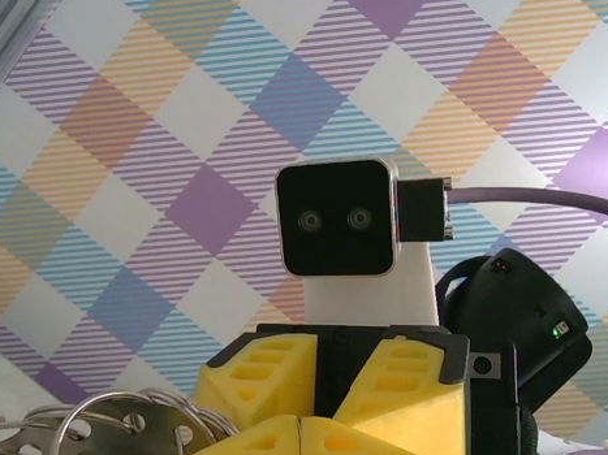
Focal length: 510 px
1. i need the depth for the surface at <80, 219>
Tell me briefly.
About 674 millimeters from the camera.
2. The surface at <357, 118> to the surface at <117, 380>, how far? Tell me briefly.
Roughly 477 millimeters in a straight line.
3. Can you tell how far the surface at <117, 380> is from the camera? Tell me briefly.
691 millimeters from the camera.
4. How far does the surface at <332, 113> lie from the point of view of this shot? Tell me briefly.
The surface at <332, 113> sits about 652 millimeters away.
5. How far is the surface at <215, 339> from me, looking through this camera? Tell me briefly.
I'd say 684 millimeters.
